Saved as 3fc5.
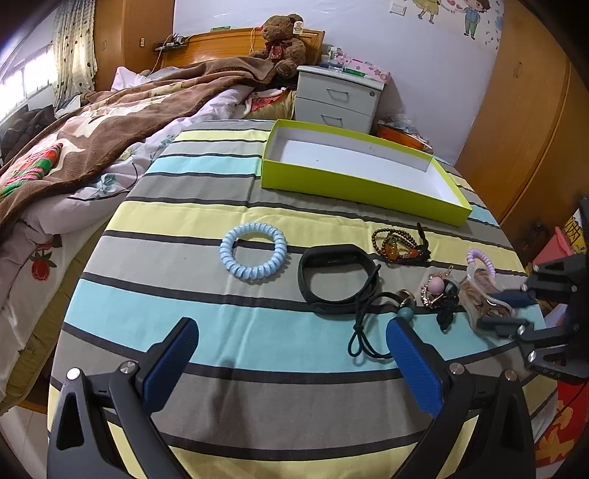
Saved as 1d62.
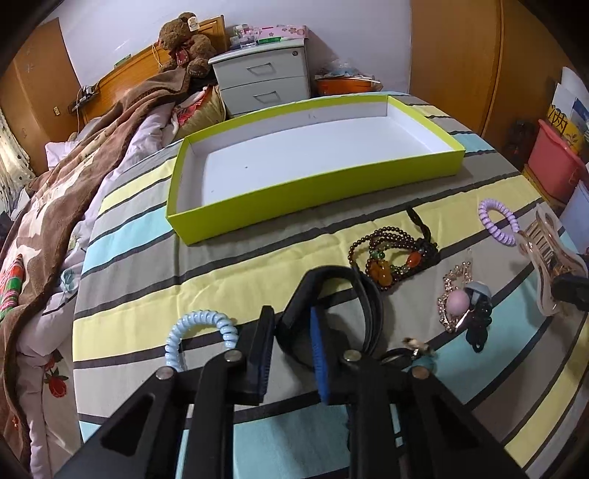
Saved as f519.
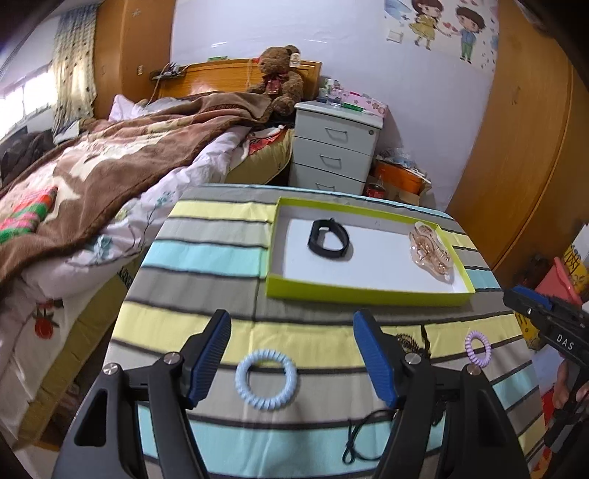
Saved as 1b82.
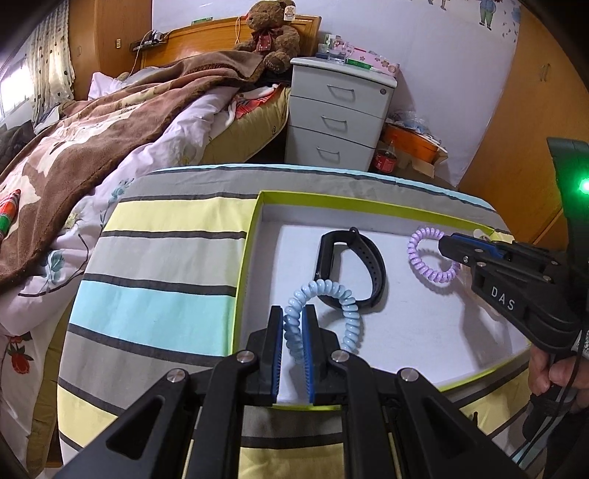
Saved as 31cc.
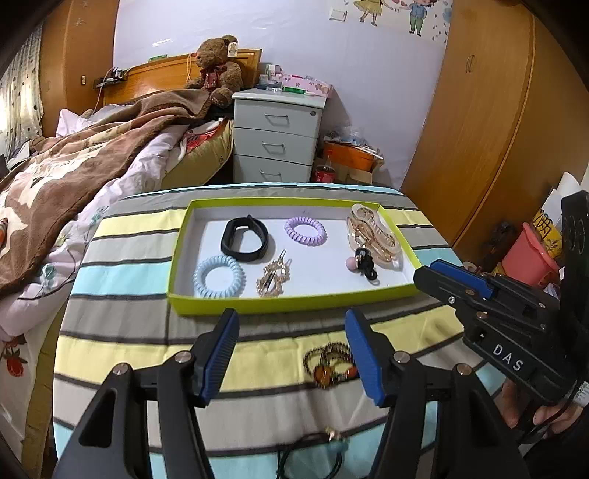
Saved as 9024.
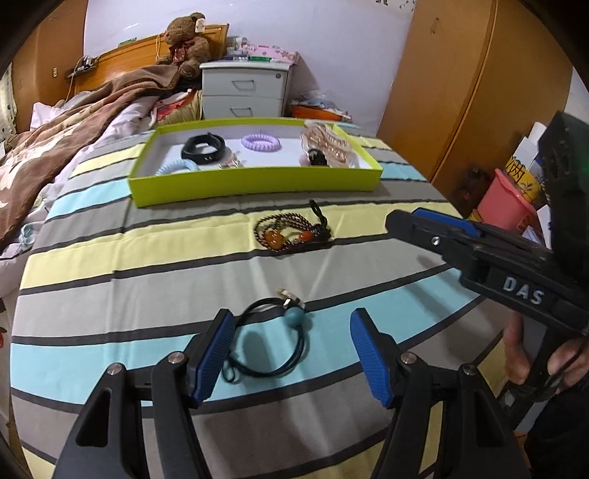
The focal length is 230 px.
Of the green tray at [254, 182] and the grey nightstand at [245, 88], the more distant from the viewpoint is the grey nightstand.
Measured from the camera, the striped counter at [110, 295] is 129 mm away.
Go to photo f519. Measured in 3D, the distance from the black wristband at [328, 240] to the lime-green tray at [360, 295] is 108 mm.
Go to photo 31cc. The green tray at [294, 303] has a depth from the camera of 203 mm.
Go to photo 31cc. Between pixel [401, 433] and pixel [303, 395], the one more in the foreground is pixel [401, 433].
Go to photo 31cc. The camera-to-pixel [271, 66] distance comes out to 990 mm.
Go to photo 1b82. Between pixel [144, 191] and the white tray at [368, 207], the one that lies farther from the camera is pixel [144, 191].
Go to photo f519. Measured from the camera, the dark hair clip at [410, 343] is 204 mm away.
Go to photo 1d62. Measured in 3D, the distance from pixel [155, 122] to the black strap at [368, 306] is 800 mm.
